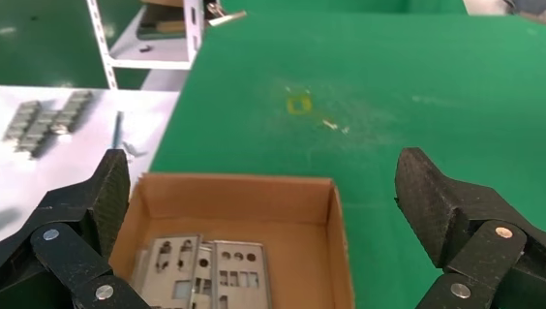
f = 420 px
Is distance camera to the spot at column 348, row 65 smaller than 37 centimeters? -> Nope.
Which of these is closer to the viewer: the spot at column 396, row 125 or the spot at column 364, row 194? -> The spot at column 364, row 194.
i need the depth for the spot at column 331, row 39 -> About 68.0 centimeters.
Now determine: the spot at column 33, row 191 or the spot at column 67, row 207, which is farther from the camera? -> The spot at column 33, row 191.
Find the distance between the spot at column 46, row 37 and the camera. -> About 231.2 centimeters.
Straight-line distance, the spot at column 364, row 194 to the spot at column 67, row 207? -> About 35.9 centimeters.
